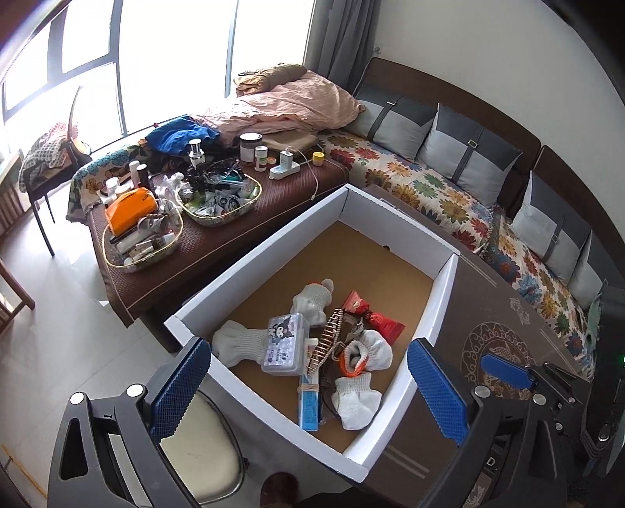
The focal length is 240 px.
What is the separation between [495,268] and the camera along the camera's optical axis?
81.5cm

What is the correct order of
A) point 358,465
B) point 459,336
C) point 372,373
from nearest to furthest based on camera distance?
point 358,465, point 372,373, point 459,336

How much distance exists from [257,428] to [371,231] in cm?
73.8

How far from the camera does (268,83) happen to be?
1.038m

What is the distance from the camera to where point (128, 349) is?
0.825 meters

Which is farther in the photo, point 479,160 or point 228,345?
point 479,160

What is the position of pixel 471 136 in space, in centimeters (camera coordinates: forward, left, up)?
(97.4, -95.2, 77.7)

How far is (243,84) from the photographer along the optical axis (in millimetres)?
1080

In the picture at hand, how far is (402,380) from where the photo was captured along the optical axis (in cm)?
31.8

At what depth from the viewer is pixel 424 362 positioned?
0.093 meters

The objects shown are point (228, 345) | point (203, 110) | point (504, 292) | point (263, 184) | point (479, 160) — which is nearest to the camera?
point (228, 345)

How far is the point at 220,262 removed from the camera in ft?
2.147

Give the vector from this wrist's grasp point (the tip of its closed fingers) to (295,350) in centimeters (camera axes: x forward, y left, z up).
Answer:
(18.8, 1.4, -7.3)

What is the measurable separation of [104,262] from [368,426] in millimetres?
734

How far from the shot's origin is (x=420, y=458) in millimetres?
285

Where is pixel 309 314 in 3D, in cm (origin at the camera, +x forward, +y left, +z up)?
(38.1, -0.5, -6.8)

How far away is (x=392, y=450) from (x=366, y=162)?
1.146 meters

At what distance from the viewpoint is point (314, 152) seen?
925 mm

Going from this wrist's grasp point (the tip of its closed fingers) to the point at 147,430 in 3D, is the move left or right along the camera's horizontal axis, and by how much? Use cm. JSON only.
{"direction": "left", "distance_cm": 4.6}

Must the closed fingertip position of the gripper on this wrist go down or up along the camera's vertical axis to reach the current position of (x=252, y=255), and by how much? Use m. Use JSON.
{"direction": "up", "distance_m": 0.060}

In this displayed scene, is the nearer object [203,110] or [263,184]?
[263,184]

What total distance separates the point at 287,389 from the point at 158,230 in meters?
0.469

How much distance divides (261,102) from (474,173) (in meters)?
1.226

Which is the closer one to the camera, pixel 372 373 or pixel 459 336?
pixel 372 373

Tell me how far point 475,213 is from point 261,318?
1.155 metres

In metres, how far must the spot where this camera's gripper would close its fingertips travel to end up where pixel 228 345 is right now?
0.239

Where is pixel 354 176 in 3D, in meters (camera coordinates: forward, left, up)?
(1.092, -0.236, 0.462)
